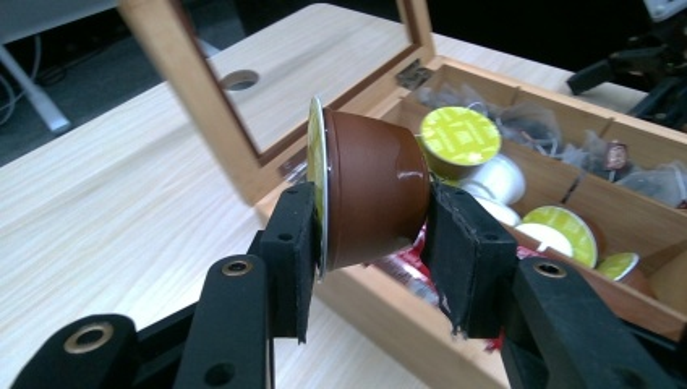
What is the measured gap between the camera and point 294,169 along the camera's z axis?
9.41 inches

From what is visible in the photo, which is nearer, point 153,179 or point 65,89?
point 153,179

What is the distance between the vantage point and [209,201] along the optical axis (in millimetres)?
324

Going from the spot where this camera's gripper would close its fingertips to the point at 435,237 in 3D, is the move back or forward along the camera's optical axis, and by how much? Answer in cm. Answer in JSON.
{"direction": "back", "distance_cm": 1.8}

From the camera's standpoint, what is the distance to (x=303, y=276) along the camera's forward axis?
77mm

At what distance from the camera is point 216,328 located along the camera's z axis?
0.176ft

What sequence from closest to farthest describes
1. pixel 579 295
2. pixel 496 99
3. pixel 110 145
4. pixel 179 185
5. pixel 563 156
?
1. pixel 579 295
2. pixel 563 156
3. pixel 496 99
4. pixel 179 185
5. pixel 110 145

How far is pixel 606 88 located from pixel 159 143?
0.510m

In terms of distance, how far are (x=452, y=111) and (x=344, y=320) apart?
16.7cm

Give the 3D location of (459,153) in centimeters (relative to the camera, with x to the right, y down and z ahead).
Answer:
(7.6, -2.7, 23.0)

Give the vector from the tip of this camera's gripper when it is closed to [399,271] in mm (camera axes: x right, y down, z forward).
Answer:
(19, 33, 70)

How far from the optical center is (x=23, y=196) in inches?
13.39

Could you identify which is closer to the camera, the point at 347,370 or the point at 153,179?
the point at 347,370

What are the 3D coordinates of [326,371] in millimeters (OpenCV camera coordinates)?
(-11, 114, 225)

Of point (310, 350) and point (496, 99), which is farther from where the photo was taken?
point (496, 99)

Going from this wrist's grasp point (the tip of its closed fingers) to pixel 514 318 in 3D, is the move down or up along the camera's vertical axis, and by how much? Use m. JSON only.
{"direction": "down", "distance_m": 0.018}

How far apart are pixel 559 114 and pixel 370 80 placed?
15.3cm

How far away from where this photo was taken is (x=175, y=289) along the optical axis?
26.8 centimetres

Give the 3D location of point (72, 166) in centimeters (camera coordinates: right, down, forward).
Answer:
(-28.5, -3.0, 36.6)

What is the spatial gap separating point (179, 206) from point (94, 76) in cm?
203.2

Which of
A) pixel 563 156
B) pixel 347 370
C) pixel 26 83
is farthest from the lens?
pixel 26 83

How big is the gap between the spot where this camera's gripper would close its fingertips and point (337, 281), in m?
0.102

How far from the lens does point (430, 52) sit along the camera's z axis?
0.324 metres

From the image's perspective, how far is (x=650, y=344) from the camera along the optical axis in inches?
2.43

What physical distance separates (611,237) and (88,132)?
51.4cm

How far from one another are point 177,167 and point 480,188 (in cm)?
28.8

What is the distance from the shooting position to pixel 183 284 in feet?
0.887
